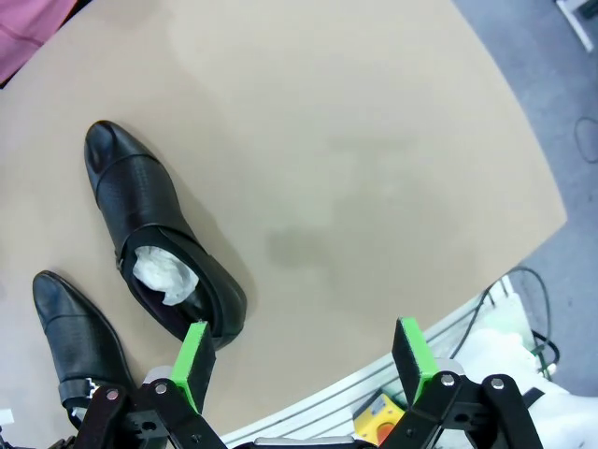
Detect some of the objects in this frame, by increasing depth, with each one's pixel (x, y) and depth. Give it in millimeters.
1. black leather shoe: [135, 195], 288 mm
2. white crumpled paper: [157, 268], 293 mm
3. black leather shoe: [88, 354], 316 mm
4. yellow emergency stop box: [375, 419], 459 mm

